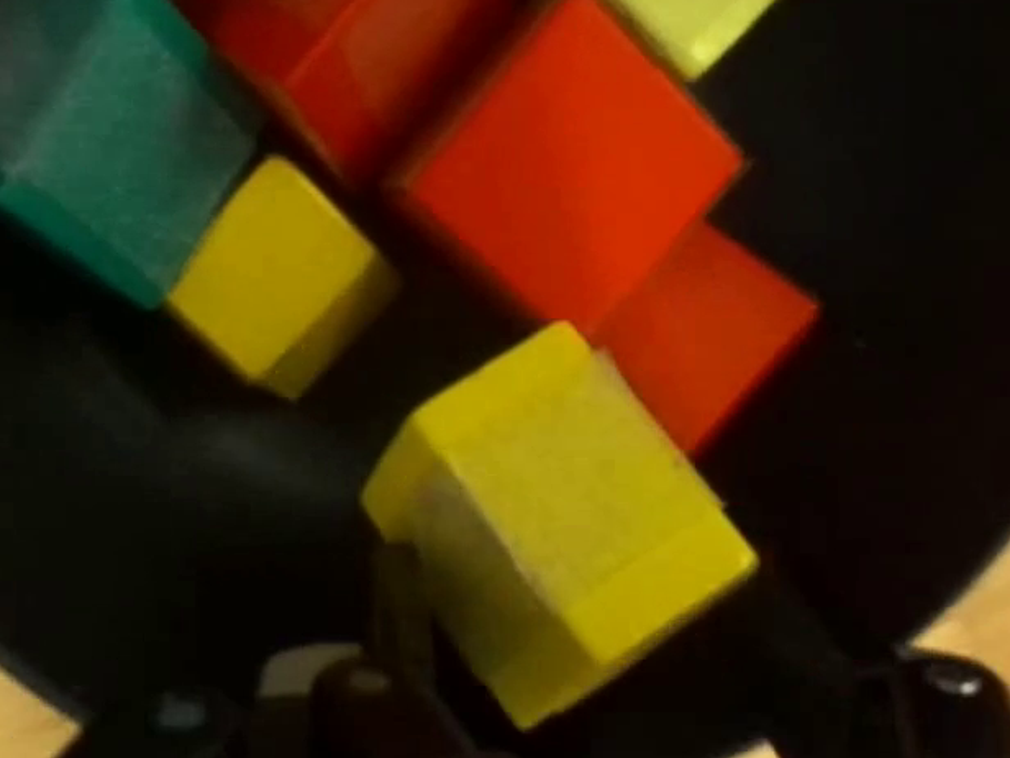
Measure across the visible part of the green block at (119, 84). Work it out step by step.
Physical size: about 3.5 cm
Edges: (28, 231), (171, 3)
Apparent size = sqrt((171 - 28)^2 + (231 - 3)^2) = 269 px
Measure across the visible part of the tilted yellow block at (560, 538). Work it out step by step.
Physical size: about 4.0 cm
Edges: (452, 386), (643, 653)
Apparent size = sqrt((643 - 452)^2 + (653 - 386)^2) = 328 px
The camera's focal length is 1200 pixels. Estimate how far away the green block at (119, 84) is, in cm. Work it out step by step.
Depth = focal length * physical size / apparent size = 1200 * 3.5 / 269 = 15.6 cm
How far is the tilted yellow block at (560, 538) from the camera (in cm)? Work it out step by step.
Depth = focal length * physical size / apparent size = 1200 * 4.0 / 328 = 14.6 cm
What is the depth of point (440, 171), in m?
0.161
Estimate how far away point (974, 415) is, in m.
0.159
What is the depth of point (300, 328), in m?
0.179
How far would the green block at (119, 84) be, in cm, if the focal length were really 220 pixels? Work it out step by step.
Depth = focal length * physical size / apparent size = 220 * 3.5 / 269 = 2.9 cm
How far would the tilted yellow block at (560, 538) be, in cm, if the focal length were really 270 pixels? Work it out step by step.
Depth = focal length * physical size / apparent size = 270 * 4.0 / 328 = 3.3 cm
